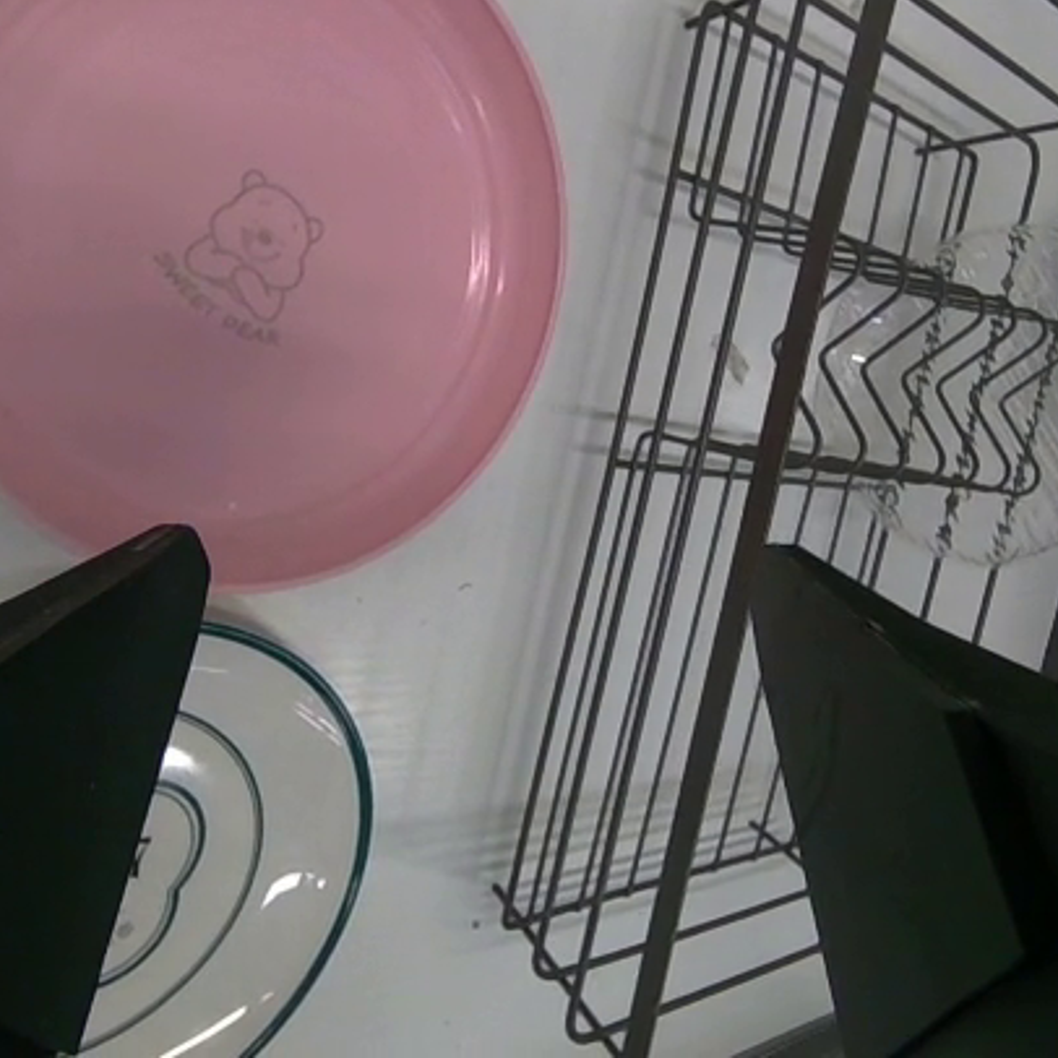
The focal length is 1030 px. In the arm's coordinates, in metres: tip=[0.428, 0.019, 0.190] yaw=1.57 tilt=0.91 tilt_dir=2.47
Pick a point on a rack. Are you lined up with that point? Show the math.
Rack: pixel (853, 131)
Going straight down, the gripper lands at: (106, 397)
Offset right in the picture ≈ 0.177 m
Offset up in the picture ≈ 0.072 m
Picture right, in the arm's axes = (cos(yaw), sin(yaw)) = (cos(1.57), sin(1.57)) = (0.001, 1.000)
Picture up, in the arm's axes = (-sin(yaw), cos(yaw)) = (-1.000, 0.001)
Move = offset right × picture right + offset up × picture up = 0.177 × (0.001, 1.000) + 0.072 × (-1.000, 0.001) = (-0.072, 0.177) m
Target = tip + move = (0.428, 0.019) + (-0.072, 0.177) = (0.356, 0.196) m
Distance to move = √((-0.072)² + 0.177²) = 0.191 m
Lined up (within 0.02 m)? 0.191 ≥ 0.02, so no
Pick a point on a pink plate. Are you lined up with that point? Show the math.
Pink plate: pixel (228, 204)
Going straight down, the gripper lands at: (106, 397)
Offset right in the picture ≈ 0.037 m
Offset up in the picture ≈ 0.051 m
Picture right, in the arm's axes = (cos(yaw), sin(yaw)) = (cos(1.57), sin(1.57)) = (0.001, 1.000)
Picture up, in the arm's axes = (-sin(yaw), cos(yaw)) = (-1.000, 0.001)
Move = offset right × picture right + offset up × picture up = 0.037 × (0.001, 1.000) + 0.051 × (-1.000, 0.001) = (-0.051, 0.037) m
Target = tip + move = (0.428, 0.019) + (-0.051, 0.037) = (0.377, 0.056) m
Distance to move = √((-0.051)² + 0.037²) = 0.063 m
Lined up (within 0.02 m)? 0.063 ≥ 0.02, so no
